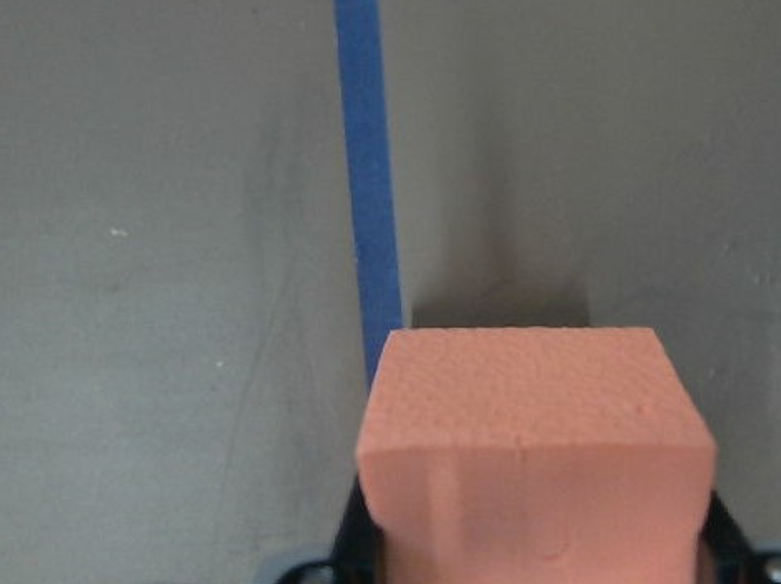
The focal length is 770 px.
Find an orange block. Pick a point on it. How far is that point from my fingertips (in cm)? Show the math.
Where the fingertips would meet: pixel (525, 500), depth ≈ 16.0 cm
Orange block: pixel (537, 461), depth ≈ 12.4 cm
Forward = object depth − fingertip depth = 12.4 − 16.0 = -3.6 cm
Right of the fingertips ≈ -0.1 cm
Down from the fingertips ≈ -2.0 cm
Total distance = √(forward² + right² + down²) = √((-3.6)² + (-0.1)² + (-2.0)²) = 4.1 cm
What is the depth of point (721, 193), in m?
0.18
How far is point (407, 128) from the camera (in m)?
0.18
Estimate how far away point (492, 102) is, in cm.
17.9
